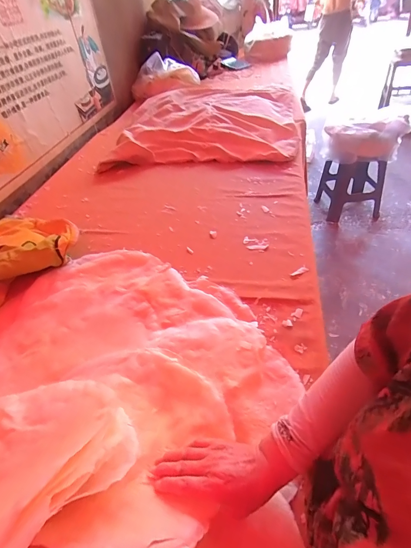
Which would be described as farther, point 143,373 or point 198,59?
point 198,59

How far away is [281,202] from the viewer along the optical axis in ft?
3.148

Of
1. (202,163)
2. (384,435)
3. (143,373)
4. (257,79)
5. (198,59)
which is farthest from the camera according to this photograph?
(198,59)

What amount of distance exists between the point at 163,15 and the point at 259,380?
2.634 meters

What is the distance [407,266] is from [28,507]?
6.799 ft

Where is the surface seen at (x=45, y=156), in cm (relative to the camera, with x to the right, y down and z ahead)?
(-65.4, -47.8, 127.7)

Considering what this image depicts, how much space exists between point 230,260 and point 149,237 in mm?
262

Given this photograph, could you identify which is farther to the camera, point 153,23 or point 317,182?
point 317,182

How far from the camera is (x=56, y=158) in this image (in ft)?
4.425

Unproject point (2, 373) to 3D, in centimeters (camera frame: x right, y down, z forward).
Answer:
(-39.4, 19.4, 60.7)

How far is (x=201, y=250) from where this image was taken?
0.841m

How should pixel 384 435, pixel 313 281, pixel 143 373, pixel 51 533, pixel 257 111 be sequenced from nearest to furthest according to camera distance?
pixel 384 435 → pixel 51 533 → pixel 143 373 → pixel 313 281 → pixel 257 111

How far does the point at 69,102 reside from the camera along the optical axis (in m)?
1.454

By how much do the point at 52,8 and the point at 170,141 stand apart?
0.777m

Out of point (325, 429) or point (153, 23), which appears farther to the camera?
point (153, 23)

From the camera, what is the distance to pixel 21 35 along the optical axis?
117.5cm

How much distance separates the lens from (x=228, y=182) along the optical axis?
1.088m

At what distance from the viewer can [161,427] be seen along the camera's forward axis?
1.630ft

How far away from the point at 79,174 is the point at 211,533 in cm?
127.6

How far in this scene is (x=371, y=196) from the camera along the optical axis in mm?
2130

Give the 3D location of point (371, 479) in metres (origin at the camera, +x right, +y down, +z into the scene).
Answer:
(0.127, 0.157, 0.240)

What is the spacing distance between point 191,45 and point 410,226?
2.017 metres

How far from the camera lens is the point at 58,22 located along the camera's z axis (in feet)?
4.558
